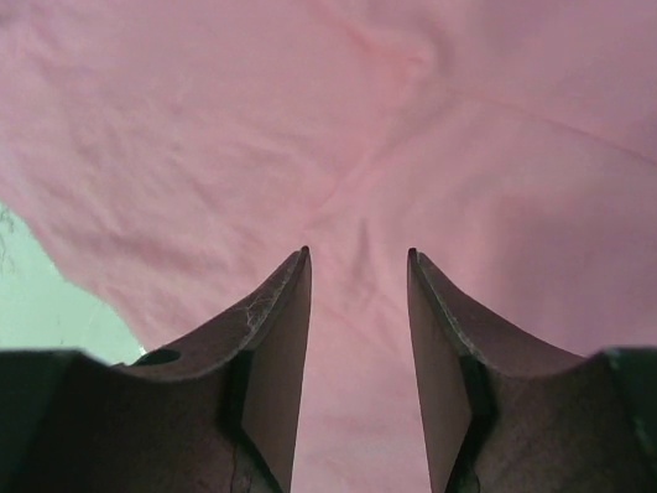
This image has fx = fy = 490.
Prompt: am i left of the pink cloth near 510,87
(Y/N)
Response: Y.

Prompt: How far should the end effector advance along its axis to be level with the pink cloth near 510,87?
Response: Approximately 0.072 m.

